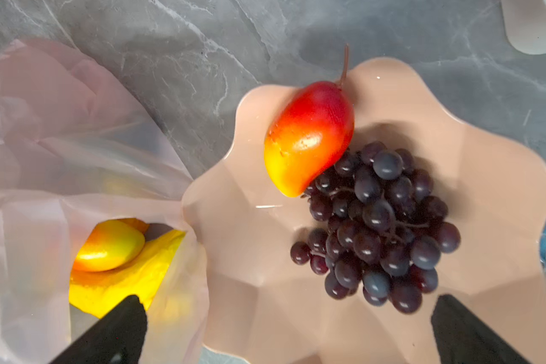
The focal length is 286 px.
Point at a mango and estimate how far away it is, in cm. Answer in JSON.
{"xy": [308, 138], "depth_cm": 18.2}
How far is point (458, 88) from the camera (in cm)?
22.2
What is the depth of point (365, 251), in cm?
17.4
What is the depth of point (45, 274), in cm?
15.3
